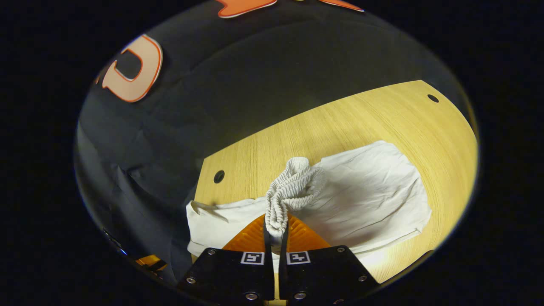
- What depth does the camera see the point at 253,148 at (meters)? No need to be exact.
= 0.38
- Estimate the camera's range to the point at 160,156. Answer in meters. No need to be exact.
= 0.41
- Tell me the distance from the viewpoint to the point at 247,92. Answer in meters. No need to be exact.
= 0.27
